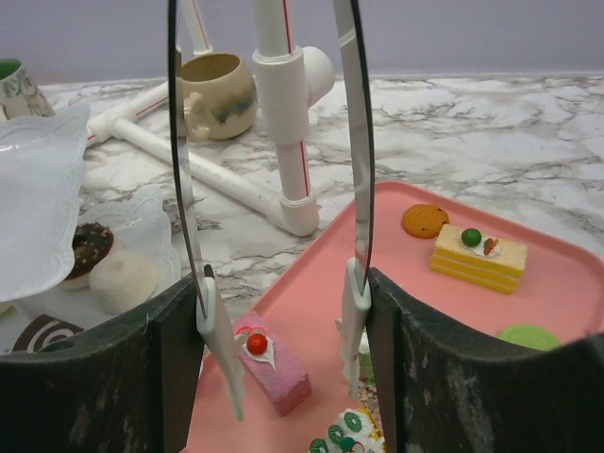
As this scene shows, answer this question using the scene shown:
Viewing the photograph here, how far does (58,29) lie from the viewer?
2.158 feet

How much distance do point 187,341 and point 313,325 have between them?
19.8cm

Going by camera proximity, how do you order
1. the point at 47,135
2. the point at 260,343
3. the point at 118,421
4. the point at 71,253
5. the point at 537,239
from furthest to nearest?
the point at 537,239, the point at 47,135, the point at 260,343, the point at 71,253, the point at 118,421

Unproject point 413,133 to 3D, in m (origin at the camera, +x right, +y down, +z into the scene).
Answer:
(0.136, -0.119, 0.460)

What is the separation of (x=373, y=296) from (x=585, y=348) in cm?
8.3

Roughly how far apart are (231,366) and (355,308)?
2.03 inches

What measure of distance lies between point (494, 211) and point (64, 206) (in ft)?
1.17

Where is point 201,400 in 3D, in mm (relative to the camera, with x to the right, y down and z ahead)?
(-74, 123, 264)

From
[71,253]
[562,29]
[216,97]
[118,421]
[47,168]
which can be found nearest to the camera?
[118,421]

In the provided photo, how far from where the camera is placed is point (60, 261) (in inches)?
7.49

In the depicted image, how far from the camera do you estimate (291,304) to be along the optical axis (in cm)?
30.9

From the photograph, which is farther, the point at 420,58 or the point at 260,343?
the point at 420,58

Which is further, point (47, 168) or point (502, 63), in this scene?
point (502, 63)

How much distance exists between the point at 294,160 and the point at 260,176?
0.15 m

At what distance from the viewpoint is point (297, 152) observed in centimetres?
28.6

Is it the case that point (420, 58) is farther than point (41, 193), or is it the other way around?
point (420, 58)

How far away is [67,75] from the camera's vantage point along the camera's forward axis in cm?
72.9

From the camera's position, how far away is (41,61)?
2.352 feet

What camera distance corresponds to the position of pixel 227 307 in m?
0.32

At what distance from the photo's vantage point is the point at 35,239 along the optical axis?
20.9 cm

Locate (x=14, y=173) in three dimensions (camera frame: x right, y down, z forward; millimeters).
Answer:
(-210, -41, 264)

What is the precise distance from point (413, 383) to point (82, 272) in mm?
336

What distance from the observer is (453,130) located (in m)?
0.45
